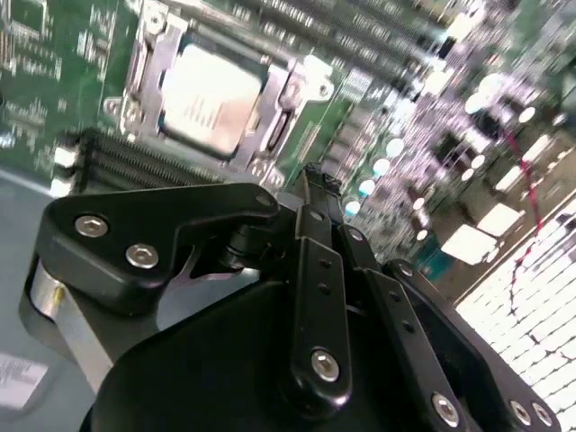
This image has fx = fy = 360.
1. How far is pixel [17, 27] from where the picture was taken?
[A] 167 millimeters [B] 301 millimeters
[A] 167 millimeters
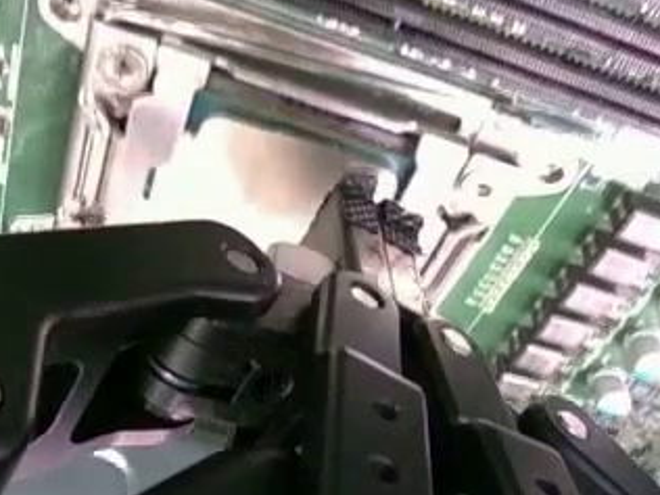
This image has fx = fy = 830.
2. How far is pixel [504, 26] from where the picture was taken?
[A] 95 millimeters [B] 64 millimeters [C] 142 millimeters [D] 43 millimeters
[C] 142 millimeters
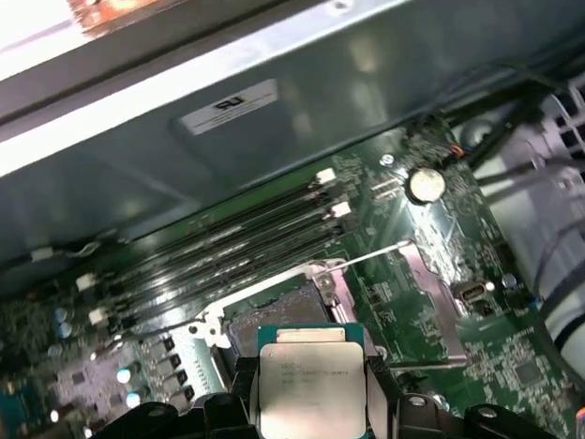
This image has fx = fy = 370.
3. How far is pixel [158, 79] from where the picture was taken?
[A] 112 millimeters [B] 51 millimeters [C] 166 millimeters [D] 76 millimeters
[D] 76 millimeters
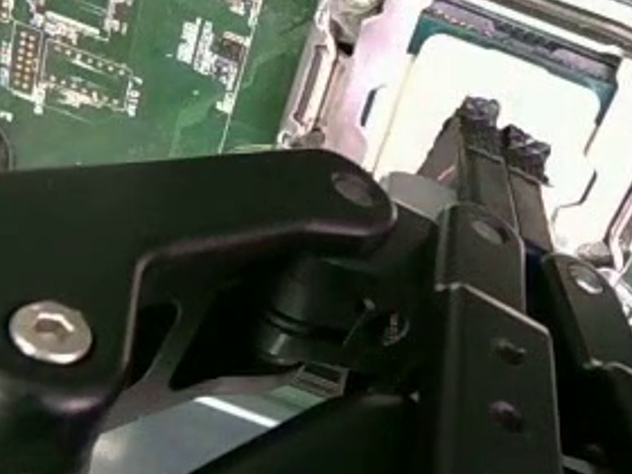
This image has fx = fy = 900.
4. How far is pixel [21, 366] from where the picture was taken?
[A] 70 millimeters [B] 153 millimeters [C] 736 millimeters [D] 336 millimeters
[A] 70 millimeters
